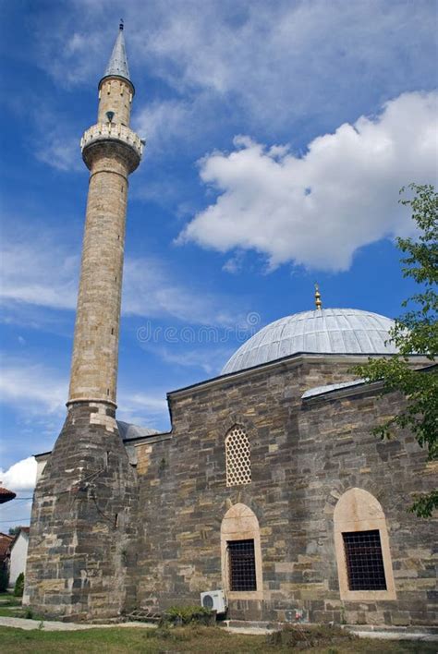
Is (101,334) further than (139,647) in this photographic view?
Yes

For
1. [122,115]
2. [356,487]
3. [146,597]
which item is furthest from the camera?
[122,115]

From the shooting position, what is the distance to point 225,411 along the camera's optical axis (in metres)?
11.3

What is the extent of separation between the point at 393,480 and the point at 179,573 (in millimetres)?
5052

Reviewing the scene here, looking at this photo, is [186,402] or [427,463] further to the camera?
[186,402]

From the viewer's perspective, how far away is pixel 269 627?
905 cm

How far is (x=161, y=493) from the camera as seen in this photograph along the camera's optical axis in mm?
11969

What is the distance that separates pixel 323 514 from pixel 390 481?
1.35m

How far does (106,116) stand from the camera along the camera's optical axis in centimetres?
1570

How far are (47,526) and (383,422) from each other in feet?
24.5

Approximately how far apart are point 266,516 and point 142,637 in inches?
116

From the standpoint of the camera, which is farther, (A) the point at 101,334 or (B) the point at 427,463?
(A) the point at 101,334

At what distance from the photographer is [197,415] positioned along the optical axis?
11.9 metres

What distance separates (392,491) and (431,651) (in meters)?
2.52

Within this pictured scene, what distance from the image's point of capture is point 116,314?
45.7 feet

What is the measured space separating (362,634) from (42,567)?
6689 mm

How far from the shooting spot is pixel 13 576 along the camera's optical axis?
24.8 meters

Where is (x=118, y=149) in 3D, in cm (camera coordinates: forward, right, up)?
(1524, -291, 517)

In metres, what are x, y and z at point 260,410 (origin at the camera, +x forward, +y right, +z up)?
(10.74, 0.84, -1.71)

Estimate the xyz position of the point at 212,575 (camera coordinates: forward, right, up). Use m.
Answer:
(10.35, -0.12, -4.92)

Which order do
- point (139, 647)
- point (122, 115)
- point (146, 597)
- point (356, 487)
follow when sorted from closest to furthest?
point (139, 647) → point (356, 487) → point (146, 597) → point (122, 115)

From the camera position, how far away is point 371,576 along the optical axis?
848 cm

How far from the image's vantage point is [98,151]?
50.0ft
